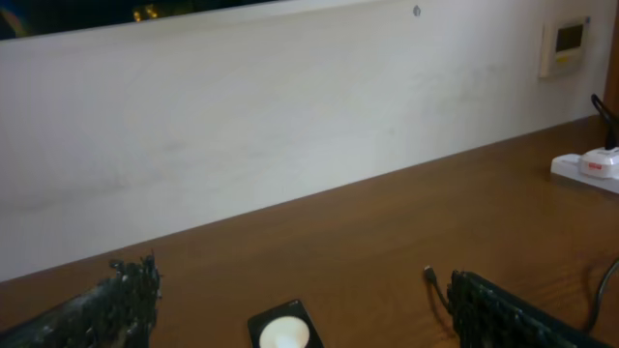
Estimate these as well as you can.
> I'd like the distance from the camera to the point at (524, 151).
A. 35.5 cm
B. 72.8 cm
B
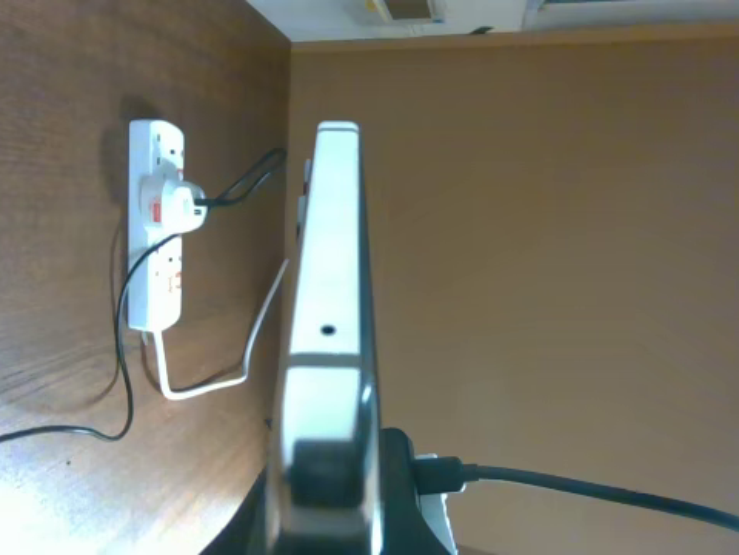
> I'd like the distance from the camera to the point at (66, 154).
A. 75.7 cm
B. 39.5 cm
B
